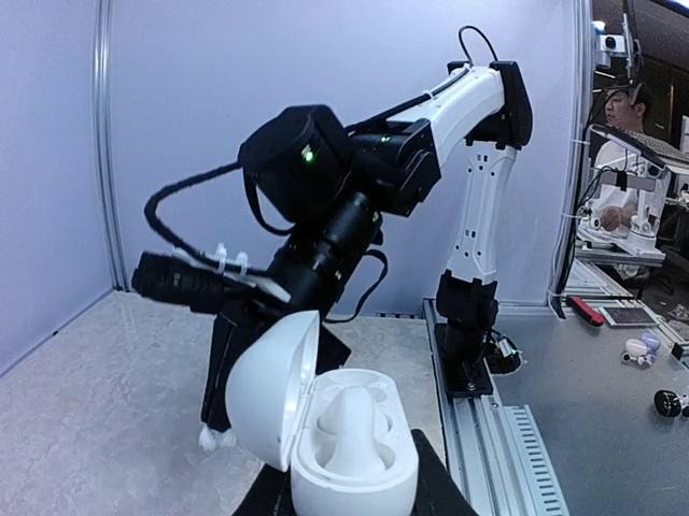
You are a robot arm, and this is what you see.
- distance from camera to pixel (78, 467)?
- 12.8in
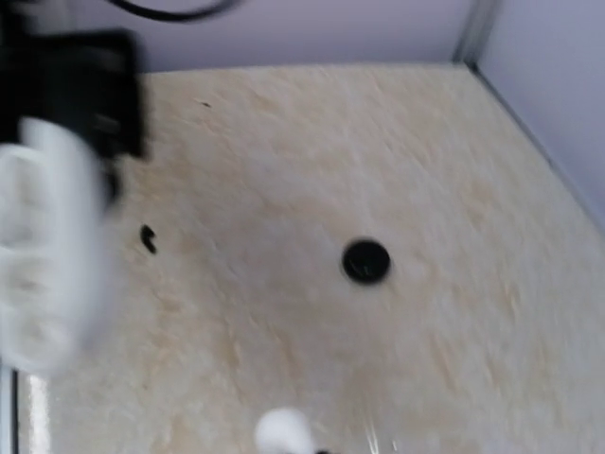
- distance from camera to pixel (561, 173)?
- 26.7in
